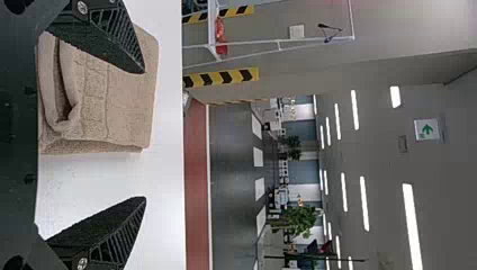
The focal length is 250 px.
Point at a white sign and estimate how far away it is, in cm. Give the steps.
Pixel: (426, 126)
Endpoints: (426, 120), (428, 139)
Size in the image = sqrt((428 - 426)**2 + (139 - 120)**2) = 19 px
Real size ~ 20.9 cm
Distance = focal length * real size / size in the image = 250 * 20.9 / 19 = 275.0 cm
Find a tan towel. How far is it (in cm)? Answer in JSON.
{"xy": [97, 98], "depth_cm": 27.4}
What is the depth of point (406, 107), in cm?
343.7
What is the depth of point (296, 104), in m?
11.619
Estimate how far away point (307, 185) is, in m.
11.441
